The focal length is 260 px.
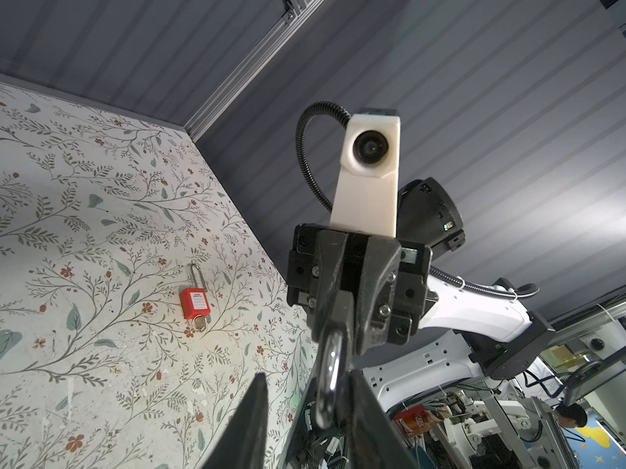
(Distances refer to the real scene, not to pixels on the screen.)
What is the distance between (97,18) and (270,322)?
24.67 inches

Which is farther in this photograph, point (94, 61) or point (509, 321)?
point (94, 61)

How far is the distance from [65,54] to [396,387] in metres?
0.80

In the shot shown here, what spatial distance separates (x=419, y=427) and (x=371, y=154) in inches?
39.31

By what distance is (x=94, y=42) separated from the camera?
46.6 centimetres

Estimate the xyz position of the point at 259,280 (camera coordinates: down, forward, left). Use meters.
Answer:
(0.110, 0.674, 0.138)

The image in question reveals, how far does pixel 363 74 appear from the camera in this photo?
701 millimetres

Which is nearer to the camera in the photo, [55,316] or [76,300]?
[55,316]

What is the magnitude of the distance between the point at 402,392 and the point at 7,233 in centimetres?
58.9

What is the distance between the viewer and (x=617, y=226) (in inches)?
24.73

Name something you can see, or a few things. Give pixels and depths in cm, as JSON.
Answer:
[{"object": "red padlock", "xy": [195, 302], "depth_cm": 44.2}]

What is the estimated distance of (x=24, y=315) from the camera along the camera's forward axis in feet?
0.90

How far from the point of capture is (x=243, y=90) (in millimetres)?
784

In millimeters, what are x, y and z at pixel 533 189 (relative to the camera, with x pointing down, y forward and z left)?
(-102, 656, -536)

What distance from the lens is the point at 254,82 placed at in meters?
0.77

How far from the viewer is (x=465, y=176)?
0.69 m

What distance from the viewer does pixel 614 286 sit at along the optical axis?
649 mm

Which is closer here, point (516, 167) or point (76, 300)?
point (76, 300)
